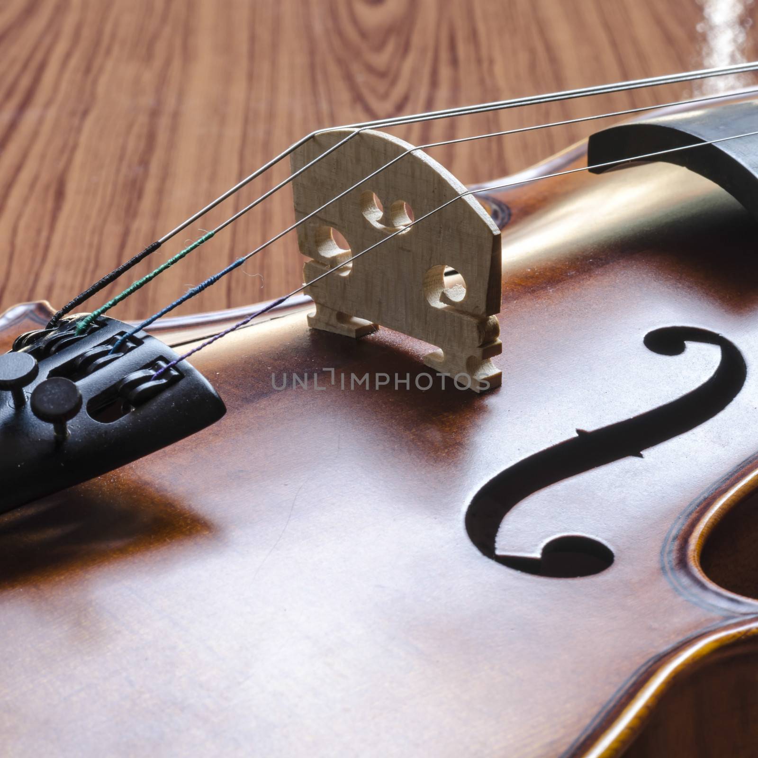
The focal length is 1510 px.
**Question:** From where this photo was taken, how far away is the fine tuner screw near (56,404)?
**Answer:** roughly 20.8 centimetres

